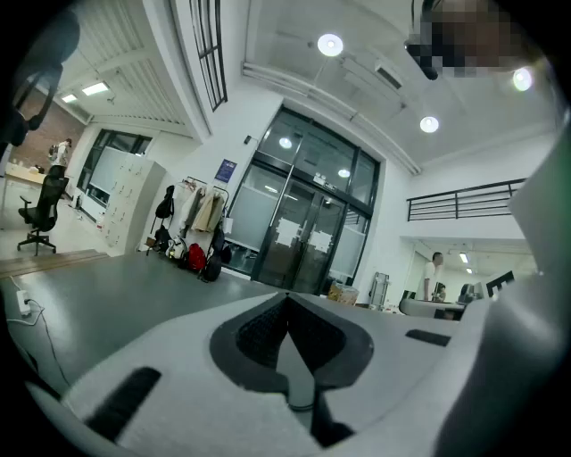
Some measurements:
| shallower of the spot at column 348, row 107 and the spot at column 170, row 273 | The spot at column 170, row 273. |
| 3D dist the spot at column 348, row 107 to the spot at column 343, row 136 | 88cm. |
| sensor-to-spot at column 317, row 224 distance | 323cm. |
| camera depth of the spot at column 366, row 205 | 350cm. |
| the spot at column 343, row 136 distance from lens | 346cm. |
